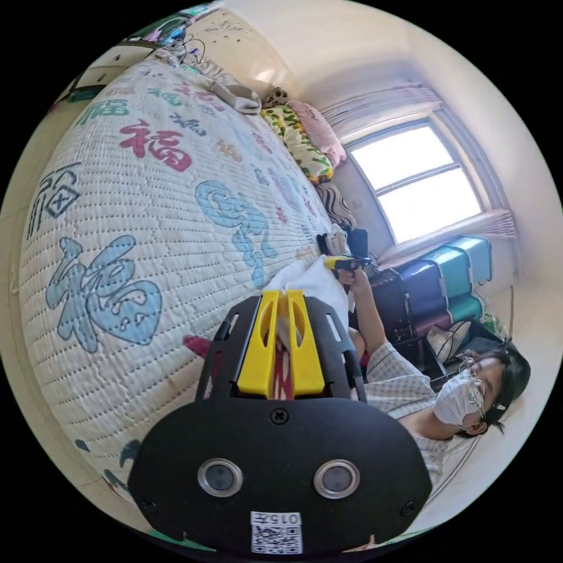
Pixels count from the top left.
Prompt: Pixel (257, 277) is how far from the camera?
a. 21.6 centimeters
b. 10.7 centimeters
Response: a

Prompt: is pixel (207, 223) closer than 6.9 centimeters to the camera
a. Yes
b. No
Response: b

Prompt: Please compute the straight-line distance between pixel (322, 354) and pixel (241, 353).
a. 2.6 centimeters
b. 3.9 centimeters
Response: b

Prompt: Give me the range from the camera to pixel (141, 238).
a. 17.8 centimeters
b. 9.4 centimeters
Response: b

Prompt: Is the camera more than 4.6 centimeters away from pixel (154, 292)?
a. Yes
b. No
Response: a

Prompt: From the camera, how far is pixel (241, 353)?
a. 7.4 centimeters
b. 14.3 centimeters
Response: a

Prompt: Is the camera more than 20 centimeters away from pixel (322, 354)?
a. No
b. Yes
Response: a

